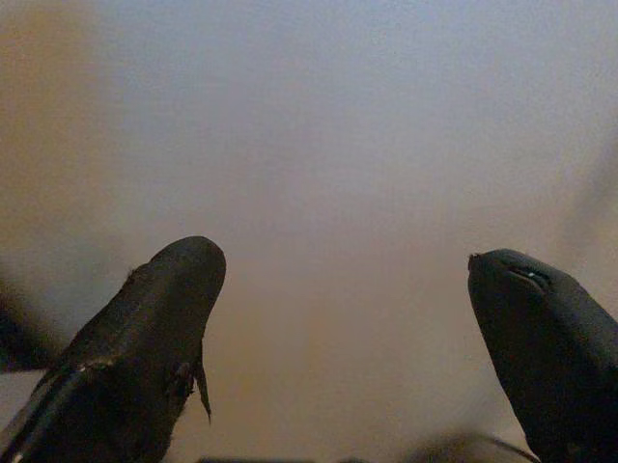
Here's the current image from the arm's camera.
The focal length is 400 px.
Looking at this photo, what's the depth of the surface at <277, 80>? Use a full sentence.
The distance between the lens and the surface at <277, 80> is 200 millimeters.
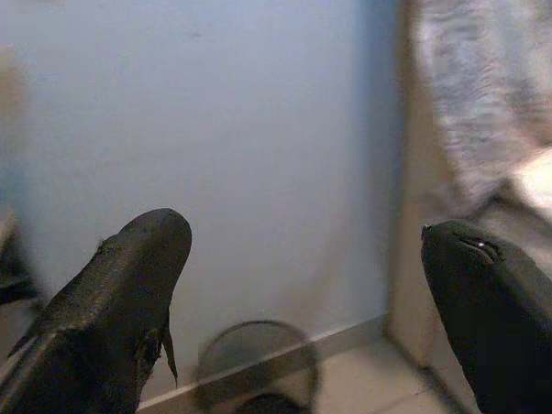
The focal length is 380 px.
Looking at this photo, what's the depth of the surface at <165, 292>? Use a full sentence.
The distance between the lens and the surface at <165, 292> is 84 millimeters.
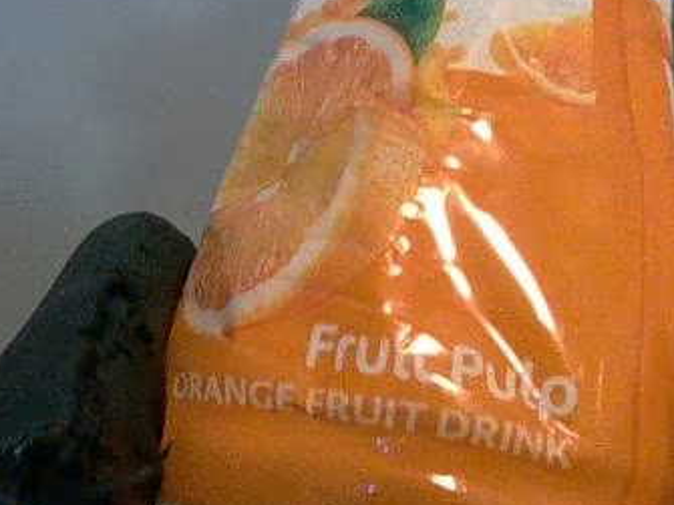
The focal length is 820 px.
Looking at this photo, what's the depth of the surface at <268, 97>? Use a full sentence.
The distance between the lens and the surface at <268, 97> is 90 millimeters.
